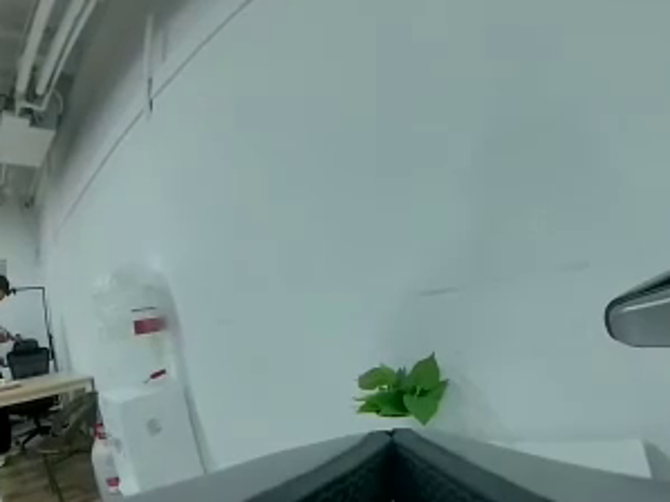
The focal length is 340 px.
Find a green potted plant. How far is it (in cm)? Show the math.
Pixel: (424, 388)
Opposite edges: (359, 389), (447, 389)
Size in the image = 447 − 359 = 88 px
Real size ≈ 16.8 cm
Depth = focal length × real size / size in the image = 340 × 16.8 / 88 = 64.9 cm
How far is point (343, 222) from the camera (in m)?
0.784
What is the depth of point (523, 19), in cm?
55.1
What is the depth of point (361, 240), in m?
0.760
